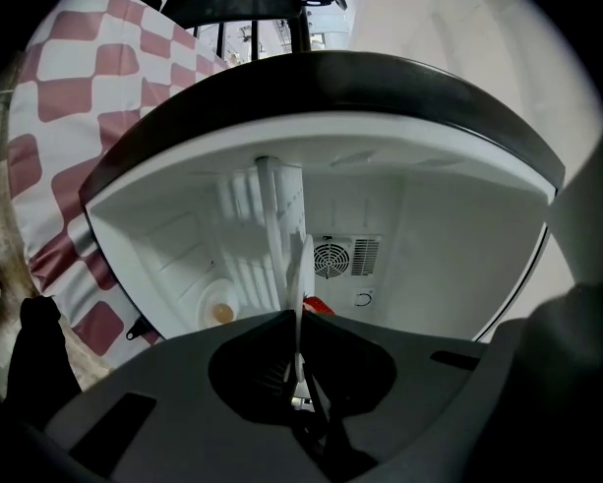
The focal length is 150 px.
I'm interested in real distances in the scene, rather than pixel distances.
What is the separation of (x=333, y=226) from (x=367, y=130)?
0.758ft

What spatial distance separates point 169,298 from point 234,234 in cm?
16.9

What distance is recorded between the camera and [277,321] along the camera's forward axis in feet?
0.280

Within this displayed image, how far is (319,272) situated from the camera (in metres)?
0.304

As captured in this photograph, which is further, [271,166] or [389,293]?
[389,293]

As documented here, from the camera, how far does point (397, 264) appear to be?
25.3cm

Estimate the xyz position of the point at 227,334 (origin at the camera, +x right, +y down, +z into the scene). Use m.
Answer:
(-0.036, 0.047, 0.062)

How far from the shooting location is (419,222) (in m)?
0.190

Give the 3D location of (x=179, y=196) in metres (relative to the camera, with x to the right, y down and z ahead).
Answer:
(-0.198, -0.074, 0.195)

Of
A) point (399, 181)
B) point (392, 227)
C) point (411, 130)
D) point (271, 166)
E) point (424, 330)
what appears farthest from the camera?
point (392, 227)

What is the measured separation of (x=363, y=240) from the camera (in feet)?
0.885

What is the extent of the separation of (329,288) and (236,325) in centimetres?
28.3

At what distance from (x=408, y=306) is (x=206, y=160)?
31.4 cm

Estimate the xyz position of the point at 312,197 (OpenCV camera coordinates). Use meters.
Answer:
(0.018, -0.075, 0.244)

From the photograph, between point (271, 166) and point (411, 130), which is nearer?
point (411, 130)

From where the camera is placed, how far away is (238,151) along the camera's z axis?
63 mm

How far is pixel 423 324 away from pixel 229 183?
39.3cm

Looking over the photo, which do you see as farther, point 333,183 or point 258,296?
point 258,296

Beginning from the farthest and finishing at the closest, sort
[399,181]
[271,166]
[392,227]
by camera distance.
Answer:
[392,227] → [399,181] → [271,166]

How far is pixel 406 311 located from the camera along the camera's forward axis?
0.213 meters

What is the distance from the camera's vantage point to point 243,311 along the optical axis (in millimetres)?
377

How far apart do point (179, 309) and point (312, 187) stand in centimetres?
30.9

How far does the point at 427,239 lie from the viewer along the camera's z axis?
0.173m
